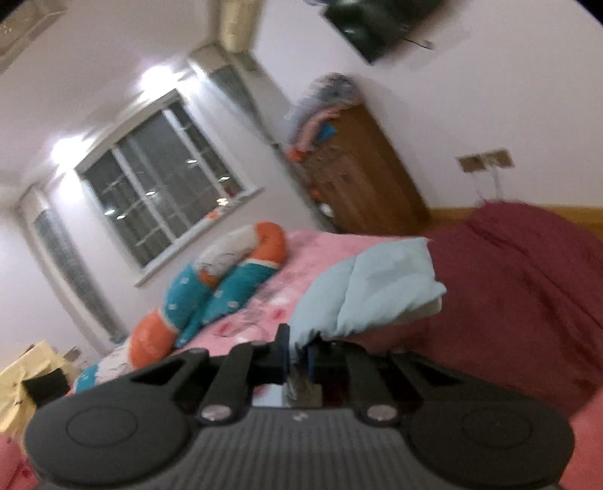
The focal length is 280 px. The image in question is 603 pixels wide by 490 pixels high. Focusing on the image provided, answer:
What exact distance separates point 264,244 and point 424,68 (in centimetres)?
102.3

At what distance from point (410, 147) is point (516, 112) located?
0.71 meters

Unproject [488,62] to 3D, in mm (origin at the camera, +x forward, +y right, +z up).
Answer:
(640, 677, 731)

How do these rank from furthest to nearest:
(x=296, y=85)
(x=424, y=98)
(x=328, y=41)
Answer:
(x=296, y=85) > (x=328, y=41) > (x=424, y=98)

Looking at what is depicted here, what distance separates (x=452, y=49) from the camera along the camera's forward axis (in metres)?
0.72

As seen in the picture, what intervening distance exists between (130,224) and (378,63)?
236.3cm

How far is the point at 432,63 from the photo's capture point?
0.86 m

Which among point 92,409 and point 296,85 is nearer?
point 92,409

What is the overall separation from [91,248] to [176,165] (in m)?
1.11

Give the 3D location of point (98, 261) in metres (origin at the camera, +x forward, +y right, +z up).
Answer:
(2.086, -1.851, 0.037)

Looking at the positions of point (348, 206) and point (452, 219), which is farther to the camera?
point (348, 206)

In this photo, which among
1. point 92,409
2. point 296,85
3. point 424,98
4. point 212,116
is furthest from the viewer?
point 212,116

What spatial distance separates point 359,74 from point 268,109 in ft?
3.72

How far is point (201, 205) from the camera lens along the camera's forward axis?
238.4 cm

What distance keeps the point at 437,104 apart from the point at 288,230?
1.69 meters

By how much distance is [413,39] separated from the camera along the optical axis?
0.82 m

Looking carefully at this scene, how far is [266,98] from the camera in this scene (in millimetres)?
2144

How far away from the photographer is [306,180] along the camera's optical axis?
2.31 metres

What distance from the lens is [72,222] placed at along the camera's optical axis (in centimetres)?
195.7

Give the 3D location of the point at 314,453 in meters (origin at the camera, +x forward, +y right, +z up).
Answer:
(0.044, 0.003, -0.035)

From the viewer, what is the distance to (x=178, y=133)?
7.245 ft

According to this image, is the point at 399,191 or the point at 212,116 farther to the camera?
the point at 212,116

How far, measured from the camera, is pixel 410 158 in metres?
1.44
